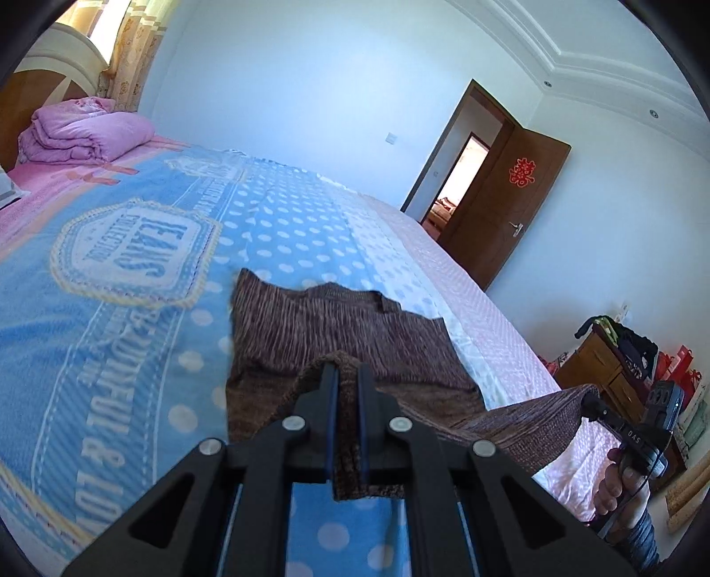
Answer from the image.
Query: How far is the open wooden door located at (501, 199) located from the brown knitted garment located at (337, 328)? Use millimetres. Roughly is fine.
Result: 2722
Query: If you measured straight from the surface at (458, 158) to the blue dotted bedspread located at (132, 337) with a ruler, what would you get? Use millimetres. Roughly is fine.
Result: 4865
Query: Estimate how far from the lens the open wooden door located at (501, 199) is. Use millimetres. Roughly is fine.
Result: 2313
